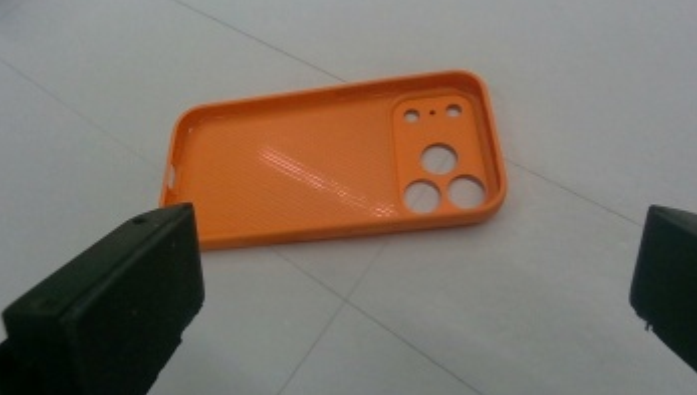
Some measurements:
Work out which of the surface at 469,163 and the surface at 430,39 is closer to the camera. Return JSON.

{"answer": "surface at 469,163"}

Can you measure the case at 336,161 to the surface at 469,163? [millimetres] A rough figure will do. Return JSON.

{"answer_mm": 61}

I'd like the distance from the camera to the case at 336,161. [millimetres] A rough figure will do. Return JSON.

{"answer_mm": 207}

The surface at 294,353 is how far from the camera? [millimetres] A rough figure will do. Return JSON.

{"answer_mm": 175}

How far away from the viewer does the surface at 250,35 sit? [millimetres] A rough figure will do. Return JSON.

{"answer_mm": 257}

